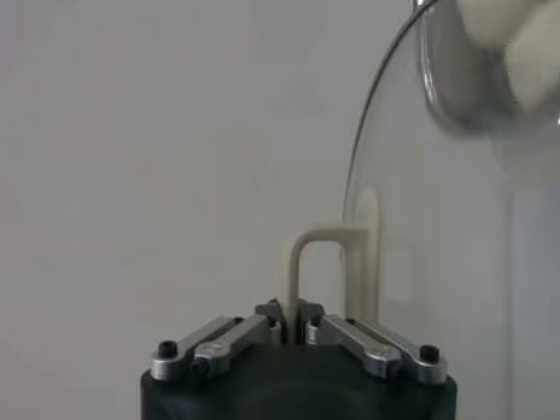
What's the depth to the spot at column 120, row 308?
57.9 cm.
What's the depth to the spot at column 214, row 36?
58.6 cm.
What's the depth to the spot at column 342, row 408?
12.9 cm.
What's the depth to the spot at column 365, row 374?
15.2 cm.
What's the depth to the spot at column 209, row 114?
58.6 cm.
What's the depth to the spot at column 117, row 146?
58.1 cm.
